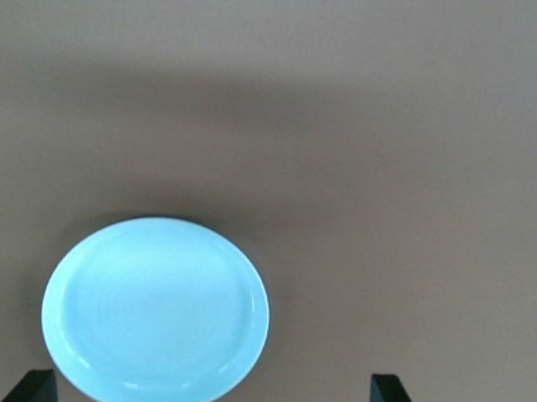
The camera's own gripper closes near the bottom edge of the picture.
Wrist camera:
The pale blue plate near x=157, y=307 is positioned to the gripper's left.
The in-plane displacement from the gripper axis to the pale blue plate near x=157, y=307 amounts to 6.8 cm left and 7.0 cm down.
